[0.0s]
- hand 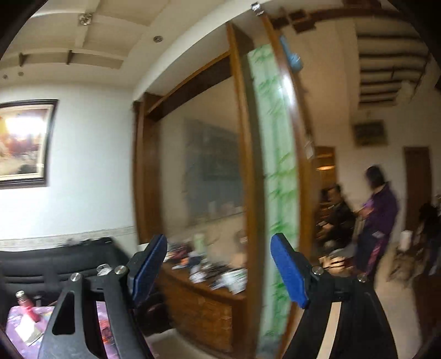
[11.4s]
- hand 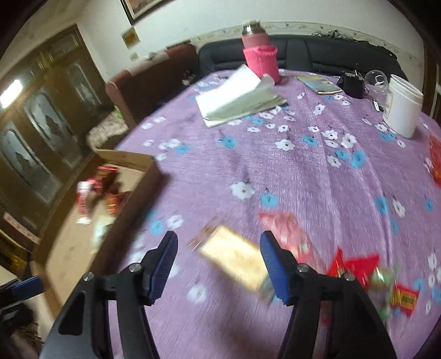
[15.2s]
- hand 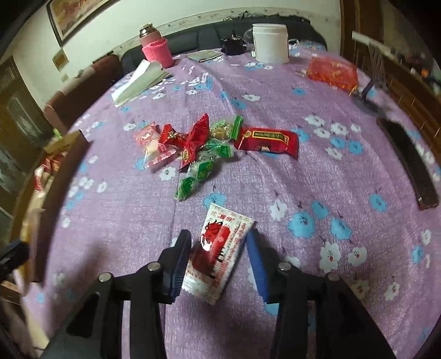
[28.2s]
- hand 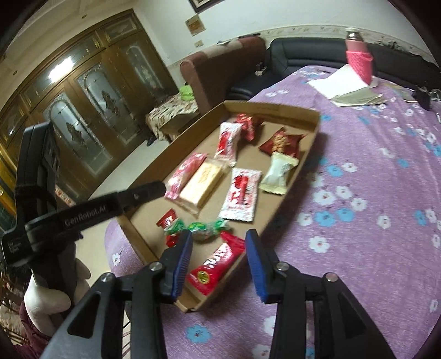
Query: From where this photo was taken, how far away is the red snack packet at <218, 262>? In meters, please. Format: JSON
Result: {"value_m": 0.148}
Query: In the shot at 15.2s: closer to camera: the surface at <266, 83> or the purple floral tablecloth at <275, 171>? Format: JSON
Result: {"value": "purple floral tablecloth at <275, 171>"}
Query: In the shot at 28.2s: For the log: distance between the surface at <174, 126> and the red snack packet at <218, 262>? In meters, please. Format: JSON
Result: {"value_m": 1.348}
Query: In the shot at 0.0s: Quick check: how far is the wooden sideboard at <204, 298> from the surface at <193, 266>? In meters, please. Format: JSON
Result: {"value_m": 0.270}
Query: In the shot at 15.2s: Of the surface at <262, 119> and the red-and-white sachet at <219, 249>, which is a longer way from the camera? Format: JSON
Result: {"value": "surface at <262, 119>"}
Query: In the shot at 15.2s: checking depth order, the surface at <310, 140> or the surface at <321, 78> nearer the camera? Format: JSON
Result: {"value": "surface at <310, 140>"}
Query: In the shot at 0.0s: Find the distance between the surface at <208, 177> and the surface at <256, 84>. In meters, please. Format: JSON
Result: {"value_m": 0.731}
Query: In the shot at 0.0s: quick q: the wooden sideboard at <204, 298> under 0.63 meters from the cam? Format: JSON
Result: {"value": false}
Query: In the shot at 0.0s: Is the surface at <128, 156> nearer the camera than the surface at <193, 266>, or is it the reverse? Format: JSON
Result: {"value": "surface at <193, 266>"}
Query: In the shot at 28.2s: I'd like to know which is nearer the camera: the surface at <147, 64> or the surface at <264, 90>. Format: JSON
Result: {"value": "surface at <264, 90>"}
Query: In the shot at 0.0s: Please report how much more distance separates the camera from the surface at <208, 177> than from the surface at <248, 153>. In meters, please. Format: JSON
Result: {"value_m": 0.522}
